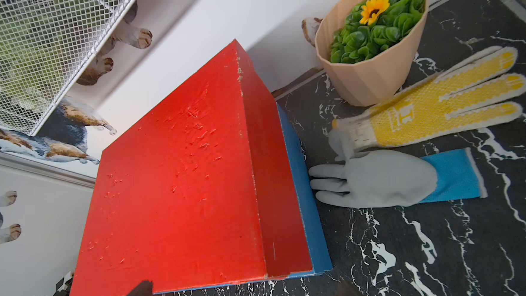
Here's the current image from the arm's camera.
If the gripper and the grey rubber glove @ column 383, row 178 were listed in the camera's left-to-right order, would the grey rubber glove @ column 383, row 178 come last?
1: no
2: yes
2: yes
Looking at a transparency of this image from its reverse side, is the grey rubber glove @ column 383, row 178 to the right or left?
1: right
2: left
2: left
